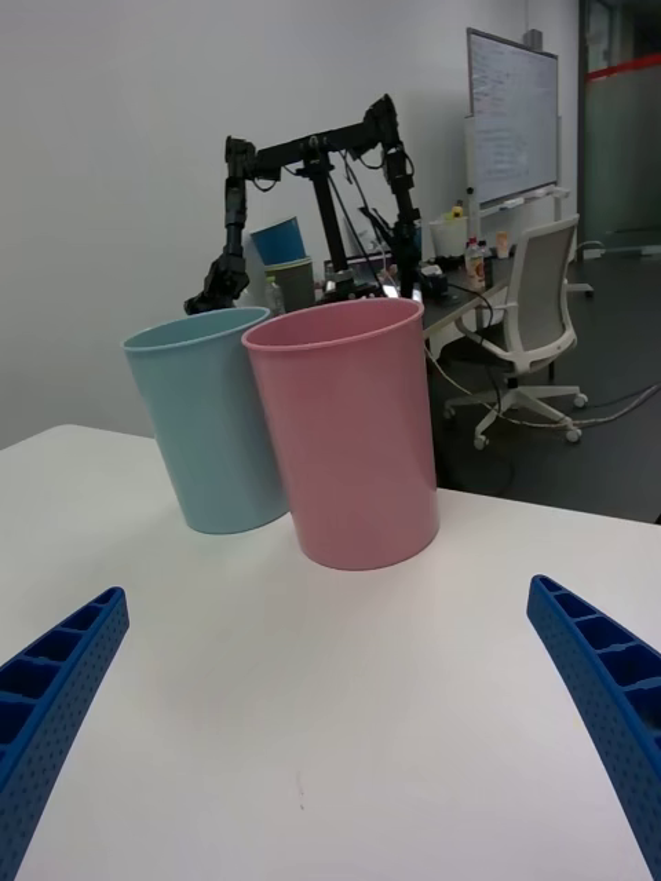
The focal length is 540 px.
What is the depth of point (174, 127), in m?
1.849
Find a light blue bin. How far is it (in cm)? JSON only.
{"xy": [200, 395], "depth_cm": 54.4}
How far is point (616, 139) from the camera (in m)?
5.762
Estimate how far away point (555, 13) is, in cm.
487.1
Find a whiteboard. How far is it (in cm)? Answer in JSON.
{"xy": [512, 99], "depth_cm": 346.1}
